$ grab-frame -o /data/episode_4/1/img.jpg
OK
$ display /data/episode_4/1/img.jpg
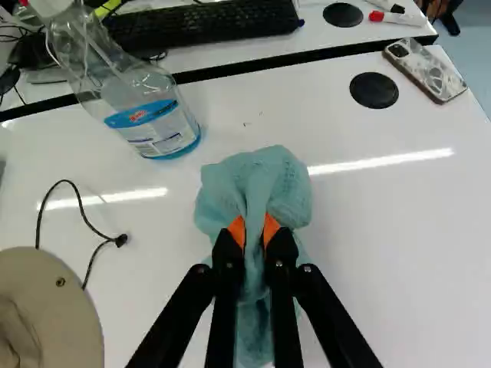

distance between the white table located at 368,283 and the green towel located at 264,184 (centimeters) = 22.7
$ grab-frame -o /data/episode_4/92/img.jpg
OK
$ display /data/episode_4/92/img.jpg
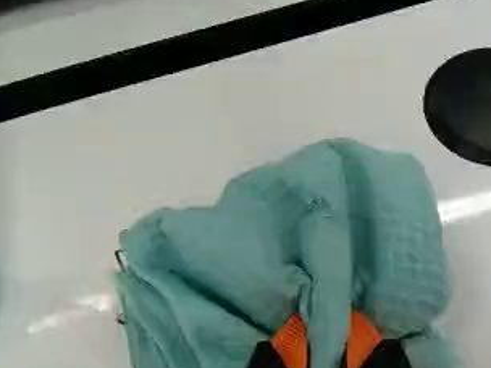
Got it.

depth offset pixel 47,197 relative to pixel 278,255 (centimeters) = 13.1
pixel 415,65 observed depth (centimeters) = 26.8
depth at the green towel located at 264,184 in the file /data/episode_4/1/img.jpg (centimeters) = 14.6
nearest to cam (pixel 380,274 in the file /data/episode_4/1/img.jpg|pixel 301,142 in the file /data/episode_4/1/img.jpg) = pixel 380,274 in the file /data/episode_4/1/img.jpg
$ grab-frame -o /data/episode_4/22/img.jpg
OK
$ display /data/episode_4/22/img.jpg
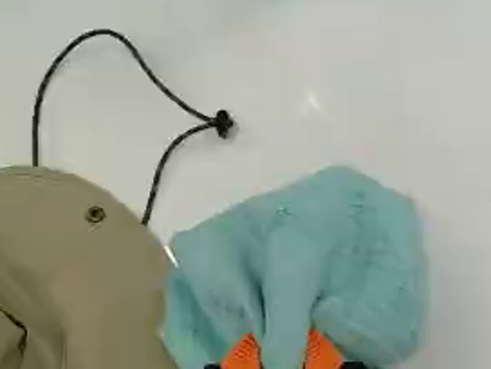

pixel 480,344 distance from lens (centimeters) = 20.0
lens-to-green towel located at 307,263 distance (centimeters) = 14.6
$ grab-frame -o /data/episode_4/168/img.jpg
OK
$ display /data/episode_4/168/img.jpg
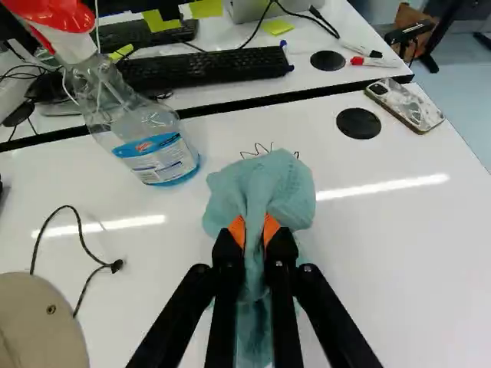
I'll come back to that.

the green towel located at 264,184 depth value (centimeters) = 14.7
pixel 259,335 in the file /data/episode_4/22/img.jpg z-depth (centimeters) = 13.6
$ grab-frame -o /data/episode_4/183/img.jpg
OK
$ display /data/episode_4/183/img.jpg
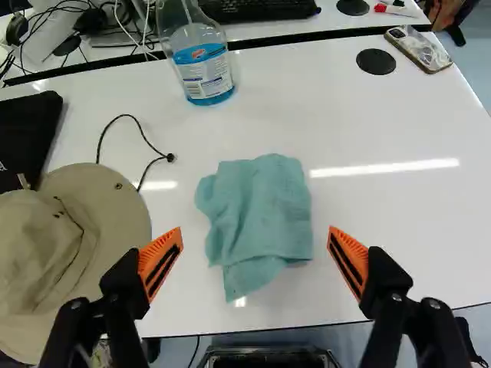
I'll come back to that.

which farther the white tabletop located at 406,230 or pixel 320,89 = pixel 320,89
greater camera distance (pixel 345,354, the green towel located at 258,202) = pixel 345,354
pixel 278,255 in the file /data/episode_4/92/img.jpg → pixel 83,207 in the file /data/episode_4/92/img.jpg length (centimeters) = 16.8
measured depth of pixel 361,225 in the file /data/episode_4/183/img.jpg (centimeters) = 30.0
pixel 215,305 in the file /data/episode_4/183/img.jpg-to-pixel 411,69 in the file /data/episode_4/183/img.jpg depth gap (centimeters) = 14.2
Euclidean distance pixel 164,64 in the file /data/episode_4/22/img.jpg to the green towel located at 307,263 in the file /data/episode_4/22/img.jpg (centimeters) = 26.9
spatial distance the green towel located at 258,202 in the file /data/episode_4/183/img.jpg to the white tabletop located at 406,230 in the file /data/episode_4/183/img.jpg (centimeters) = 24.5
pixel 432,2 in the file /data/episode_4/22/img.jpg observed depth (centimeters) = 32.6
